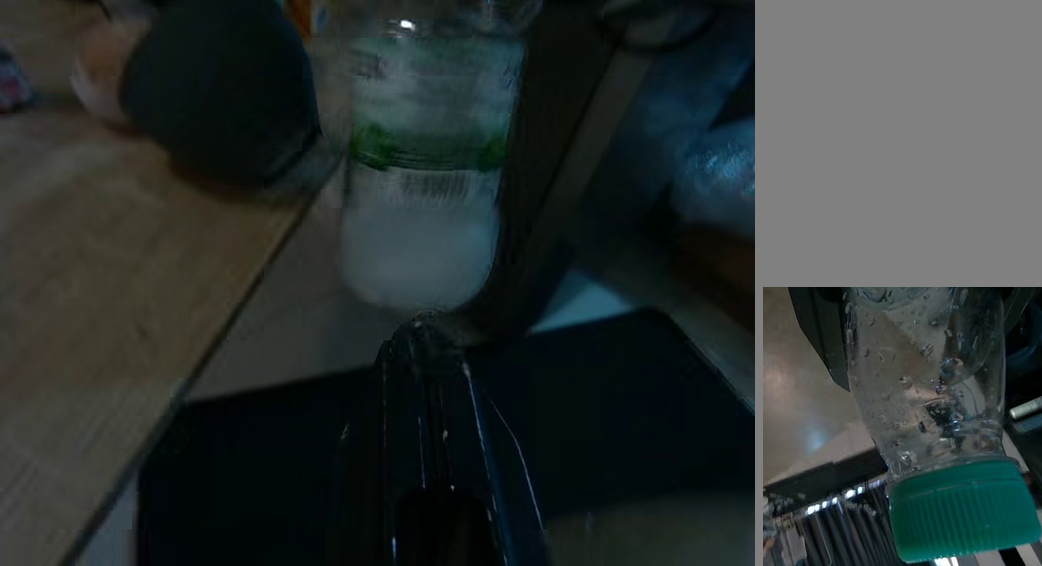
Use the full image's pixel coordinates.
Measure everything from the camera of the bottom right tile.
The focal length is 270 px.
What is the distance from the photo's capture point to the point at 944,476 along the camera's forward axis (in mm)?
64

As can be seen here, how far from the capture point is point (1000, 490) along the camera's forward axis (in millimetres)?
59

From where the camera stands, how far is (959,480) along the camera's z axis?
0.205ft

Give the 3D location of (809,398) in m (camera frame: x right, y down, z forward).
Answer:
(-0.134, -0.040, 0.375)

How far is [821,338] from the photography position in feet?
0.24

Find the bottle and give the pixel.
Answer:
(928, 385)

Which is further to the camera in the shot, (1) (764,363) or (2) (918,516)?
(1) (764,363)

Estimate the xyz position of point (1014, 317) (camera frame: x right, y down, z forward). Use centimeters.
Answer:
(3.0, -2.9, 7.4)

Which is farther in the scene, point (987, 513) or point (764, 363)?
point (764, 363)

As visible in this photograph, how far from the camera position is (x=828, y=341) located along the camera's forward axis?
7.3cm

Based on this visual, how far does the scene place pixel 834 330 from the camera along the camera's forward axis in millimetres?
71

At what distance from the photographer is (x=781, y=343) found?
10.14 inches

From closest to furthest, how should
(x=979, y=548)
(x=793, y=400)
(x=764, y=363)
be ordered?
(x=979, y=548) < (x=764, y=363) < (x=793, y=400)

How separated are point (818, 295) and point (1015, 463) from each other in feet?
0.21

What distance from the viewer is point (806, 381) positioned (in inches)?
13.17

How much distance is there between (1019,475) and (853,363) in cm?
5.0

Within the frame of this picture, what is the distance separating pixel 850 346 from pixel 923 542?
0.173ft
